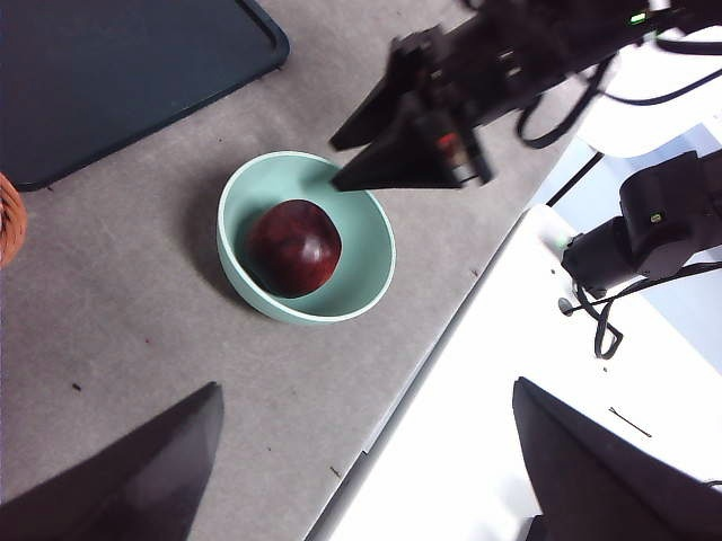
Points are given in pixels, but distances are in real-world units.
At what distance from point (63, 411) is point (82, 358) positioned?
1.15 inches

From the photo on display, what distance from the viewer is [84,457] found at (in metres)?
0.266

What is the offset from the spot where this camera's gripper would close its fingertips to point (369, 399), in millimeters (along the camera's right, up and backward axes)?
(-1, -61, -238)

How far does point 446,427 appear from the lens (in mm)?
383

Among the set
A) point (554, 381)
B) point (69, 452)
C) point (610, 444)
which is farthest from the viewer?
point (554, 381)

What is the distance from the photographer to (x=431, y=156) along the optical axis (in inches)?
12.03

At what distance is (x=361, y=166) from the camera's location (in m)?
0.331

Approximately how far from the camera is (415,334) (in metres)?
0.405

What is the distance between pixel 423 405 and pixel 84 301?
0.236 meters

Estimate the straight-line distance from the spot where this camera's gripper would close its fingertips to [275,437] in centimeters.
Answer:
21.7

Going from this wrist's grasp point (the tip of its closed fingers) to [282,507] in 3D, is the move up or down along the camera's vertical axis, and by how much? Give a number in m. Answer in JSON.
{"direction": "down", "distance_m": 0.111}

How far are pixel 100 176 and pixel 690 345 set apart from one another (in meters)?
0.619

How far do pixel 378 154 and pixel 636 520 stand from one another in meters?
0.272

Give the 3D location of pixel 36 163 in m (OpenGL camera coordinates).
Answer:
(-0.198, 0.064, -0.307)

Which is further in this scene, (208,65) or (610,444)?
(208,65)

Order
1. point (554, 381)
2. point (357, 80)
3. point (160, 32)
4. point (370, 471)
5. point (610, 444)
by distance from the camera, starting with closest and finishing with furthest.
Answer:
point (610, 444)
point (370, 471)
point (160, 32)
point (554, 381)
point (357, 80)

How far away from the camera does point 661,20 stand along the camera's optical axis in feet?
0.884

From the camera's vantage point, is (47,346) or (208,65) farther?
(208,65)

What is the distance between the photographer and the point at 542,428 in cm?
10.3

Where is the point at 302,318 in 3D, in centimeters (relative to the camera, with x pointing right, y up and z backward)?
(-3.9, -2.8, -30.2)

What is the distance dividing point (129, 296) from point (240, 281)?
6.8cm

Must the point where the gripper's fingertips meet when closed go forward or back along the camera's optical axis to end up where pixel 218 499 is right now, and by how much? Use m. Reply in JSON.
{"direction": "forward", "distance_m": 0.166}

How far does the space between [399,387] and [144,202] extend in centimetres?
21.8

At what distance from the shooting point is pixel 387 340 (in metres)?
0.389

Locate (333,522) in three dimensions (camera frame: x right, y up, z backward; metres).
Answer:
(-0.022, -0.156, -0.318)

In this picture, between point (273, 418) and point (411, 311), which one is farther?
point (411, 311)

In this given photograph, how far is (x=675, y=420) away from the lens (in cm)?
52.3
